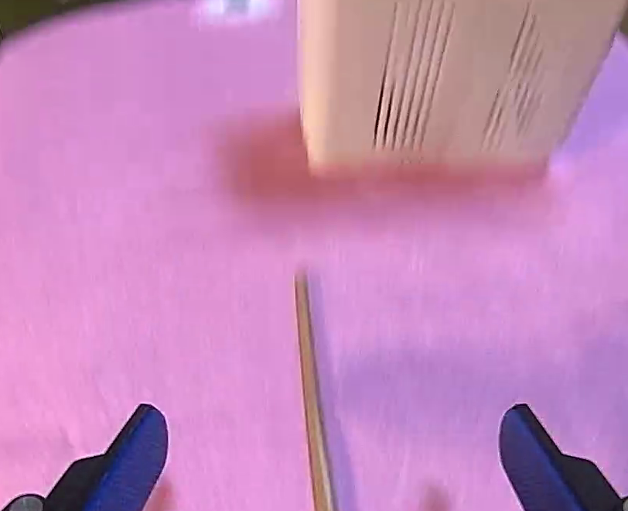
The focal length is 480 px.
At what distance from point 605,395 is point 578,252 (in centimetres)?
7.3

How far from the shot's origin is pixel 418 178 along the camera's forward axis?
226mm

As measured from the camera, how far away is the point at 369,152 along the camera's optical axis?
0.719 feet

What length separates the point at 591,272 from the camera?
0.197 meters

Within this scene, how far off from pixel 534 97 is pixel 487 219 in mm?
62

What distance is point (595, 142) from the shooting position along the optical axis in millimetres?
257

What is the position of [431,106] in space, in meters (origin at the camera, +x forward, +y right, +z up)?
(0.197, 0.051, 0.066)

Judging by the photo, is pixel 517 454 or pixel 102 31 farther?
pixel 102 31

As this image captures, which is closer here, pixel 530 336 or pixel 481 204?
pixel 530 336

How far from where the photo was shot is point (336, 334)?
176 millimetres

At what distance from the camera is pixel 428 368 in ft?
0.554

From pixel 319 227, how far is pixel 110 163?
0.379ft

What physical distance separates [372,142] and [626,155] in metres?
0.178

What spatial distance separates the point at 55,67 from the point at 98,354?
237 mm

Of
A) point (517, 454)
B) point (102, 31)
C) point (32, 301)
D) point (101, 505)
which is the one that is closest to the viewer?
point (101, 505)

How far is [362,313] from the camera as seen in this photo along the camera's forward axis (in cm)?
18.2

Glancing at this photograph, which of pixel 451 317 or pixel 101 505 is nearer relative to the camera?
pixel 101 505

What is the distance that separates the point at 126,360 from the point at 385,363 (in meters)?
0.097

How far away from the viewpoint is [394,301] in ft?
0.608

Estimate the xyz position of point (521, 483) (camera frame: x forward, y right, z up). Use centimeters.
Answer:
(9.2, 4.7, -5.1)

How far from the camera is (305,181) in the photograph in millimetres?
222

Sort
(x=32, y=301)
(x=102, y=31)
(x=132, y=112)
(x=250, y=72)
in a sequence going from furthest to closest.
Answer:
(x=102, y=31) > (x=250, y=72) > (x=132, y=112) > (x=32, y=301)

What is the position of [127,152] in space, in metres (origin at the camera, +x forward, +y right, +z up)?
(0.232, -0.098, 0.055)
